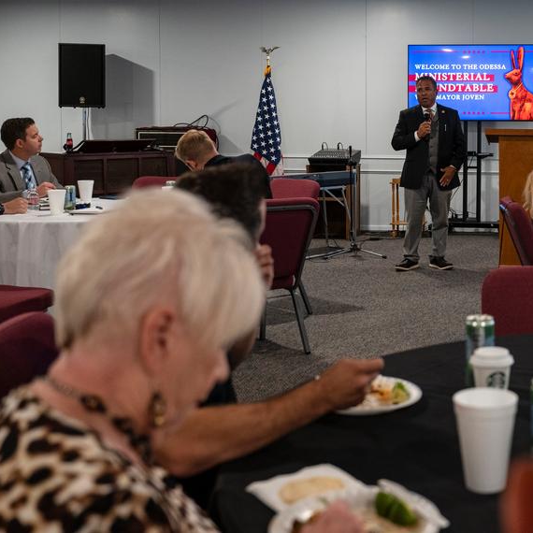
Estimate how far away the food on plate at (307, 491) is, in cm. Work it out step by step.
Opposite edges: (279, 496), (342, 480)
Actual size ~ 9.8 cm
Size in pixels = sqrt((342 - 279)**2 + (496 - 480)**2) = 65 px
Focal length ~ 860 px
Distance = focal length * actual size / size in pixels = 860 * 9.8 / 65 = 129.7 cm
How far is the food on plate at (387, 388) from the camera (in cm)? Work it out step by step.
Opposite edges: (369, 392), (409, 392)
Actual size ~ 7.8 cm
Size in pixels = 409 - 369 = 40 px
Distance = focal length * actual size / size in pixels = 860 * 7.8 / 40 = 167.7 cm
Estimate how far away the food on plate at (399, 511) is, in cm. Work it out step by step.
Opposite edges: (374, 498), (418, 522)
Actual size ~ 6.9 cm
Size in pixels = sqrt((418 - 374)**2 + (522 - 498)**2) = 50 px
Distance = focal length * actual size / size in pixels = 860 * 6.9 / 50 = 118.7 cm
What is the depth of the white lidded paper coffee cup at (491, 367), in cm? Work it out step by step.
Opposite edges: (469, 363), (514, 363)
Actual size ~ 8.0 cm
Size in pixels = 514 - 469 = 45 px
Distance = focal length * actual size / size in pixels = 860 * 8.0 / 45 = 152.9 cm
